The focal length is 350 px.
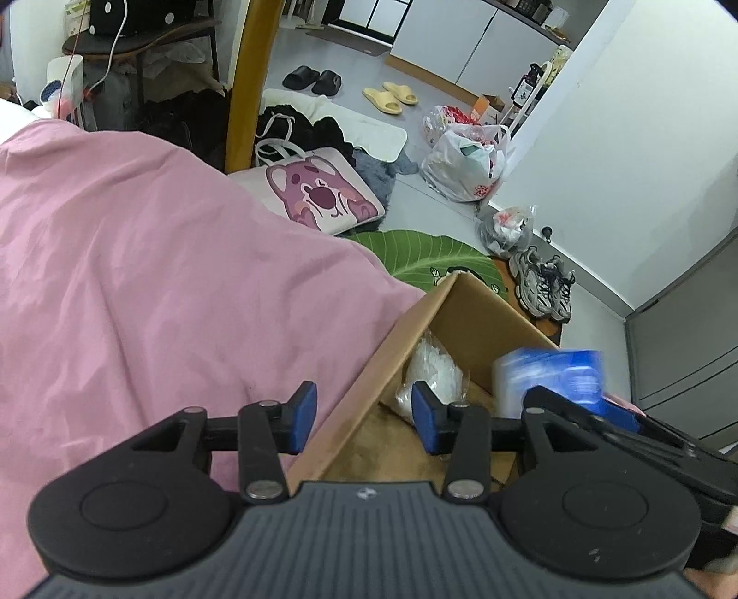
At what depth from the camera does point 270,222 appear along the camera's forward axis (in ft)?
1.026

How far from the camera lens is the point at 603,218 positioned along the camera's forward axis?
1043 millimetres

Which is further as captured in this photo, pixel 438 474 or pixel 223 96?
pixel 223 96

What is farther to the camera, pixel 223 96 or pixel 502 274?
pixel 502 274

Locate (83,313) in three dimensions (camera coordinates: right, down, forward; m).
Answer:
(-0.230, 0.005, 0.210)

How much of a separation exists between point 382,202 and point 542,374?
0.964m

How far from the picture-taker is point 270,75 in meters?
1.361

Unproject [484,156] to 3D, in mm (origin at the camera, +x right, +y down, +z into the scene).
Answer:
(399, -511, 1030)

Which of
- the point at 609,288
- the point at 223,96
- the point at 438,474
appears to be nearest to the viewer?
the point at 438,474

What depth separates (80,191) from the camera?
0.245 m

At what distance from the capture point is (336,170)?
938 millimetres

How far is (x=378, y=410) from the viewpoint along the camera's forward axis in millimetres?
256

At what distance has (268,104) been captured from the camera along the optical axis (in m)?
1.104

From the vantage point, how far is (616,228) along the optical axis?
1.041 metres

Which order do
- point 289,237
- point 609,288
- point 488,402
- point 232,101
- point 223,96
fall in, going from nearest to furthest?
point 488,402 < point 289,237 < point 232,101 < point 223,96 < point 609,288

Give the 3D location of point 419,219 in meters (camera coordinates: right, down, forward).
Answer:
(0.181, -0.297, 1.112)

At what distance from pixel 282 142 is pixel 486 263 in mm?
757

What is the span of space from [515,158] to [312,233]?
105.9 centimetres

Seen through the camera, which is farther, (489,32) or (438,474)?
(489,32)

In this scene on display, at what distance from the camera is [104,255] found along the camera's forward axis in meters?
0.239

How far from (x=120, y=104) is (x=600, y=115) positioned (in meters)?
1.486

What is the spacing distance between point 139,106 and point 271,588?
1.136m

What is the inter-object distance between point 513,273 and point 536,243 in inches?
7.26
